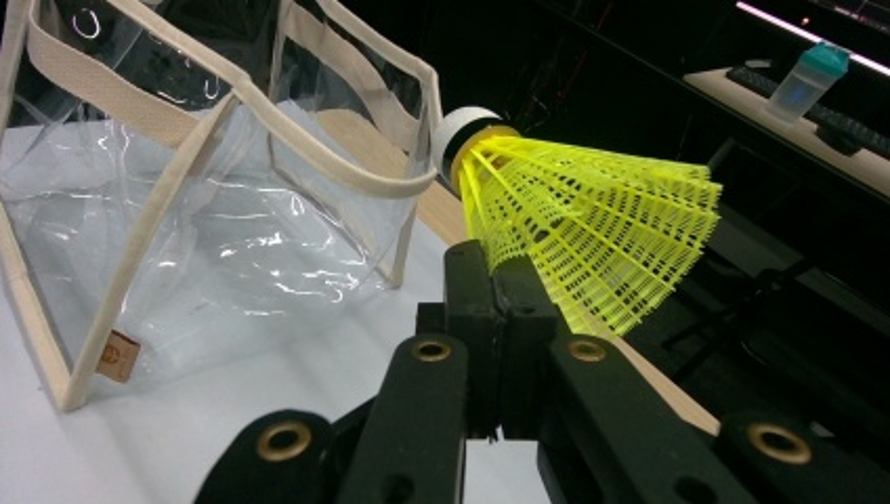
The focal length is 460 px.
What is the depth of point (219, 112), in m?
0.229
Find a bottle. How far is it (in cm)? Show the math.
Pixel: (819, 68)
Endpoints: (794, 69), (821, 96)
Size in pixels = √((821 − 794)² + (96 − 69)²) = 38 px
Real size ≈ 7.6 cm
Depth = focal length × real size / size in pixels = 460 × 7.6 / 38 = 92.0 cm
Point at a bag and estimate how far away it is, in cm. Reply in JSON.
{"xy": [215, 120], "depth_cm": 22.9}
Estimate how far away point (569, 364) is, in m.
0.068
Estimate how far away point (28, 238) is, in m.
0.333
